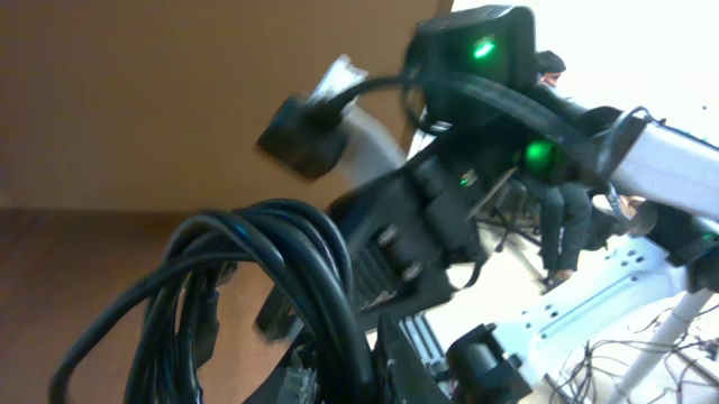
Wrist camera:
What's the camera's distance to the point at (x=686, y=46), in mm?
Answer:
2435 millimeters
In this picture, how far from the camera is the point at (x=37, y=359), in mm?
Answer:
470 millimeters
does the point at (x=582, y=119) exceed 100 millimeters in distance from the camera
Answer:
Yes
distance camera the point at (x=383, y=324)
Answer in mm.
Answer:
84 millimeters
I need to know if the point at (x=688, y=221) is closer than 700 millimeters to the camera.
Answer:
Yes
